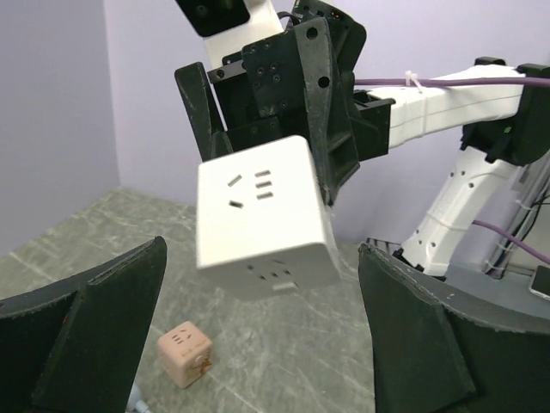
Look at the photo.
gripper opening for the pink cube socket:
7.2 cm
